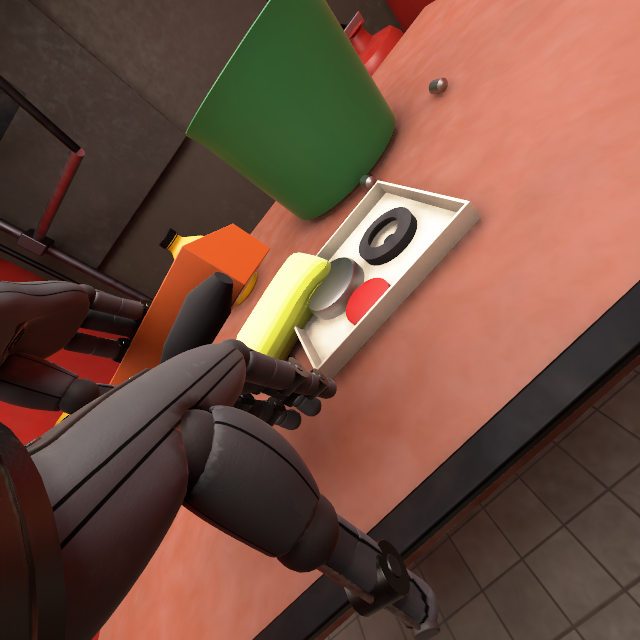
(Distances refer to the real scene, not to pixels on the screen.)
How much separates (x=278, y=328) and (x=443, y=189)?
0.990ft

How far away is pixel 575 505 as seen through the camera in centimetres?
81.5

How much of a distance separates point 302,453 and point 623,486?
0.88 metres

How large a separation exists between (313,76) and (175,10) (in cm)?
214.8

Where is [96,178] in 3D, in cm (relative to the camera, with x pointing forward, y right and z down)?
(207.9, -144.3, -91.4)

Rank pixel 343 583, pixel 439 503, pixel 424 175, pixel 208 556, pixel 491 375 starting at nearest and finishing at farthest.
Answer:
pixel 343 583, pixel 439 503, pixel 491 375, pixel 208 556, pixel 424 175

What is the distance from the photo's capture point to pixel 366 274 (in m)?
0.46

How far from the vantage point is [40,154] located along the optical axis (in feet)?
6.37

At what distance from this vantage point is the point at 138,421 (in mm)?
65

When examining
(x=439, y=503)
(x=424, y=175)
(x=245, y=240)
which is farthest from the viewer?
(x=424, y=175)

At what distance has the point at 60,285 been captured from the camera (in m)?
0.17

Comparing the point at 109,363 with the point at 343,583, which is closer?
the point at 343,583

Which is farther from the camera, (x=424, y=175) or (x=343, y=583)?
(x=424, y=175)

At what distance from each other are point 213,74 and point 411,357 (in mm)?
2494

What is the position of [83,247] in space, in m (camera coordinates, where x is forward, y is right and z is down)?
(2.235, -1.642, -0.503)

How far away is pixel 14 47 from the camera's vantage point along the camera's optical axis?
1713mm

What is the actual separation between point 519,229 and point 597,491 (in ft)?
2.82

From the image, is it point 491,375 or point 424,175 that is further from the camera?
point 424,175

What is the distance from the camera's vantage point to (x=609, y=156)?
0.29 m

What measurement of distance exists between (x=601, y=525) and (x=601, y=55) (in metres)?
0.95

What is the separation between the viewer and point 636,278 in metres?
0.23

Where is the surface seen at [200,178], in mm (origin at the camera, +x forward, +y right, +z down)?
(2316, -860, -1018)

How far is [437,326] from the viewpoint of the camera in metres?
0.33
